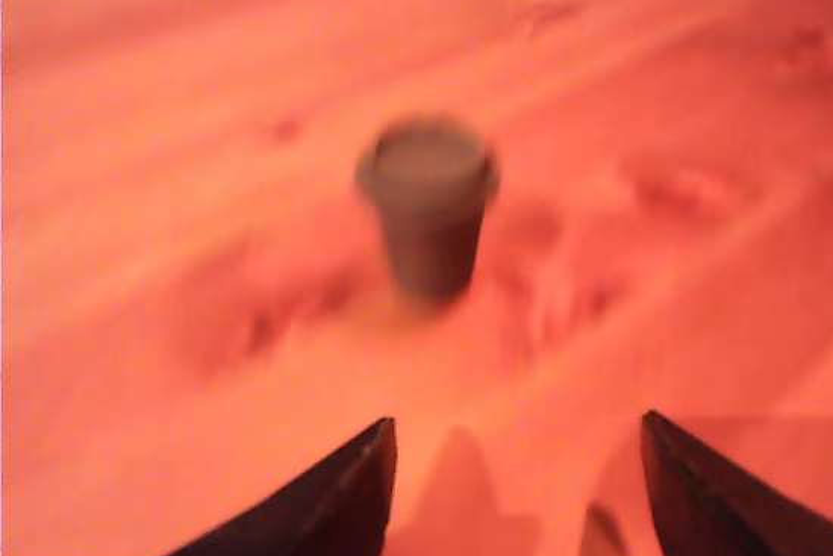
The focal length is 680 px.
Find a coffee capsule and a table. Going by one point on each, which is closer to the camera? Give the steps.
Coffee capsule: pixel (430, 205), depth ~ 16.3 cm
Table: pixel (758, 218), depth ~ 21.7 cm
Compare the depths: 16.3 < 21.7
Closer: coffee capsule
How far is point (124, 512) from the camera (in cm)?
14.2
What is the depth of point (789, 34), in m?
0.32
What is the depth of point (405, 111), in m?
0.26
